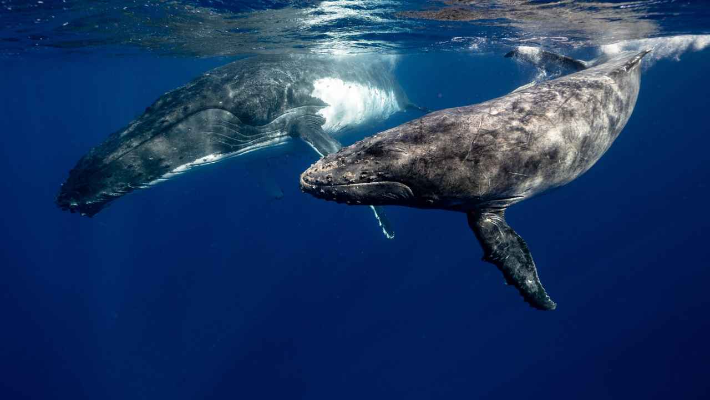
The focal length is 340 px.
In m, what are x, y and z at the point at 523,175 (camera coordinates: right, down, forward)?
(1.84, -0.26, 3.75)

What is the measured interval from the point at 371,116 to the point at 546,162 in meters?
10.4

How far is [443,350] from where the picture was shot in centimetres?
2622

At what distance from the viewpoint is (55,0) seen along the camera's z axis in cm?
1270

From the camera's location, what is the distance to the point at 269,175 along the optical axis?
49.0ft

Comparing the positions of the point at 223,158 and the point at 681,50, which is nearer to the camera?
the point at 223,158

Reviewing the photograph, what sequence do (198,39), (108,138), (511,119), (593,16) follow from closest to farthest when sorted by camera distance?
(511,119), (108,138), (593,16), (198,39)

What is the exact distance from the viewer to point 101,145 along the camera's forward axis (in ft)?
22.4

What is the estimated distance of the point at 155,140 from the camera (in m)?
6.71

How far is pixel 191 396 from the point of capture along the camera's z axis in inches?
935

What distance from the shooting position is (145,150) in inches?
258

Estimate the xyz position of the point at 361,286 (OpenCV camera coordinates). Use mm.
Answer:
(542, 6788, 26750)

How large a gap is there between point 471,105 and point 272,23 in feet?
46.3

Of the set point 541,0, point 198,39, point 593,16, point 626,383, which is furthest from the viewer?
point 626,383

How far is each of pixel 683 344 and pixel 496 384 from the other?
17372mm

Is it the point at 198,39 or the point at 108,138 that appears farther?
the point at 198,39

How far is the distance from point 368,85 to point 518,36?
1264 centimetres

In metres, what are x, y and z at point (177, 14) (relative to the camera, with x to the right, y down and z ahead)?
(-7.44, -7.79, 14.36)

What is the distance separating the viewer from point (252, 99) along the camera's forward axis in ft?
26.2

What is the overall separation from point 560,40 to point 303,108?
64.0ft

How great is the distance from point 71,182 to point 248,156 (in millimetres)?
3683

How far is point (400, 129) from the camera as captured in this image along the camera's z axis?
355 cm
